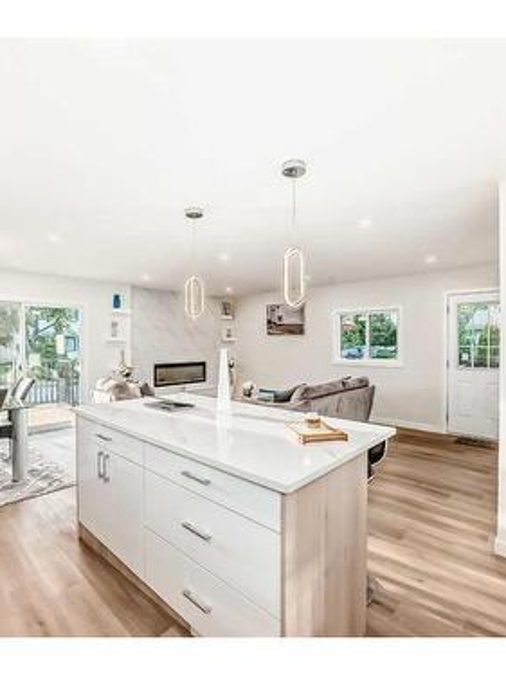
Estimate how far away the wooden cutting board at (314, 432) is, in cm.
169.7
